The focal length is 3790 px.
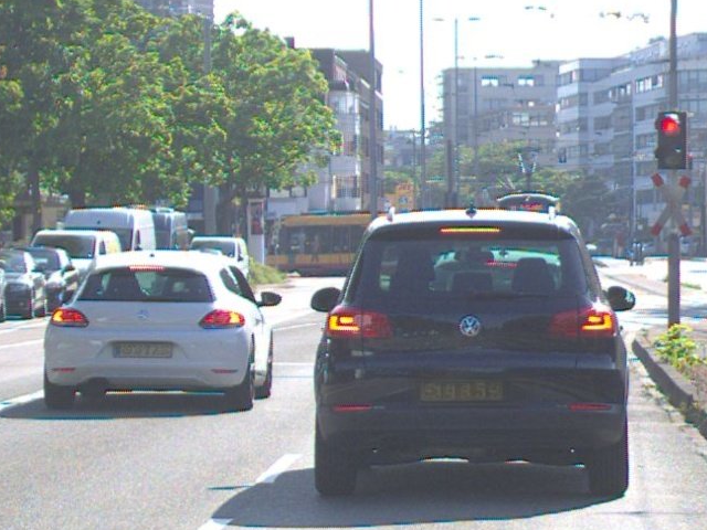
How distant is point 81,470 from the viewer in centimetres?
2367

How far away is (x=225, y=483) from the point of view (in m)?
22.5

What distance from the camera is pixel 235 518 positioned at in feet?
65.1

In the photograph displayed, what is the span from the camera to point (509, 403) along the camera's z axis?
20.6 meters

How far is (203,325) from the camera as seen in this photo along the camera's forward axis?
32.3 metres

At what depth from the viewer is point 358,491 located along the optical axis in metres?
21.7

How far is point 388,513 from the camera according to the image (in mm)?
20102

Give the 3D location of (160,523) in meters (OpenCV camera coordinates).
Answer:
(-0.97, 1.30, 19.14)

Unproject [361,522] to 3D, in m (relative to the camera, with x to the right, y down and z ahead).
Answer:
(0.04, 1.31, 19.32)

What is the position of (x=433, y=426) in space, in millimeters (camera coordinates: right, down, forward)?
(442, 886, 20888)

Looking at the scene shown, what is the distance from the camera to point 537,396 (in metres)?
21.0

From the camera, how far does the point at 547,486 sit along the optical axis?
73.4 ft
